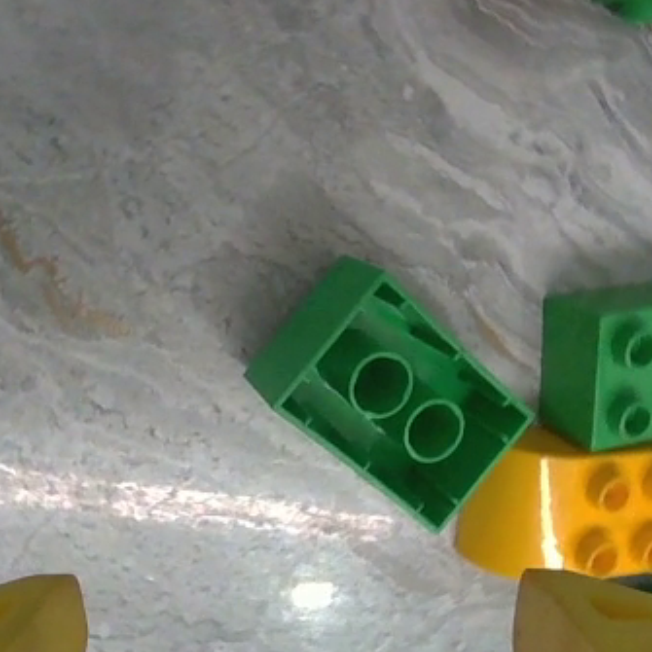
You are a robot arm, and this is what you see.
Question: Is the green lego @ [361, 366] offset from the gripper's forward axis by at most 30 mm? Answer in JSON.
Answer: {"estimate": true}

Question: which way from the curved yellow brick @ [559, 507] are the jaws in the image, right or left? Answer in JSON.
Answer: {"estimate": "left"}

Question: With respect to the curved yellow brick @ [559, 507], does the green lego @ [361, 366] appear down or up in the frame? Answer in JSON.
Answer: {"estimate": "up"}

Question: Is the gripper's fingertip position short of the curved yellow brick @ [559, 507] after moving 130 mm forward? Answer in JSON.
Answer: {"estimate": false}

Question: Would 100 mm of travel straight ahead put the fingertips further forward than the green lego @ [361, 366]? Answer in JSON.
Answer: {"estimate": true}

